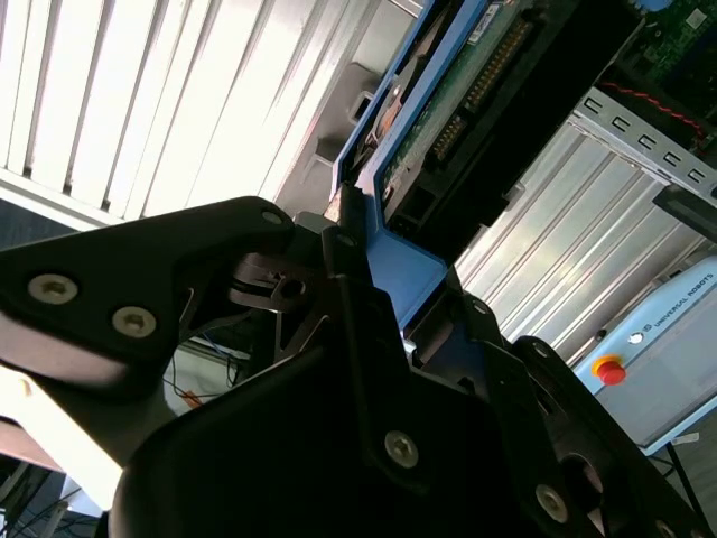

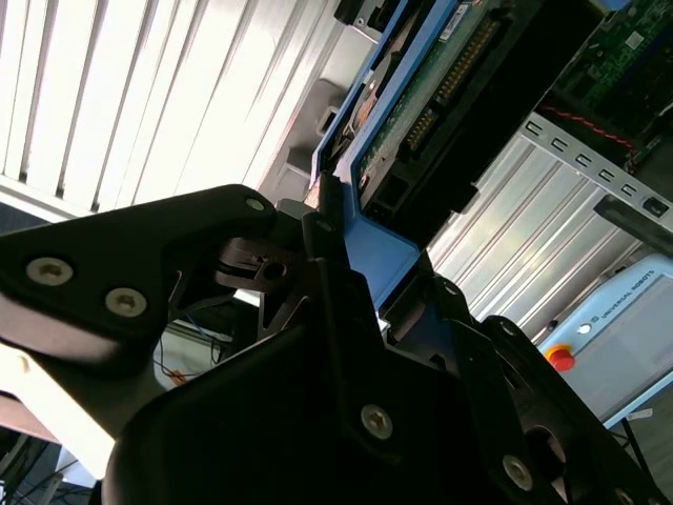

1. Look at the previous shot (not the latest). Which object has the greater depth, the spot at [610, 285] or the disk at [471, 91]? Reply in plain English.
Of the spot at [610, 285] and the disk at [471, 91], the one farther from the camera is the spot at [610, 285].
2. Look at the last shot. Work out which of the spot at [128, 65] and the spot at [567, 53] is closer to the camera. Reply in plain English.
Looking at the spot at [128, 65] and the spot at [567, 53], the camera sits closer to the spot at [567, 53].
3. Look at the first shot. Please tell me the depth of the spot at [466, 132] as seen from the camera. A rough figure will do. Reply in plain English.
The camera sees the spot at [466, 132] at a depth of 12cm.
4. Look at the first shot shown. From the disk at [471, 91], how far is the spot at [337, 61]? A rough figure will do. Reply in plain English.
The disk at [471, 91] and the spot at [337, 61] are 31cm apart.
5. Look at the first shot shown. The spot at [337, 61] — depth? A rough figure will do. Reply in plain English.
The picture puts the spot at [337, 61] at a depth of 40cm.
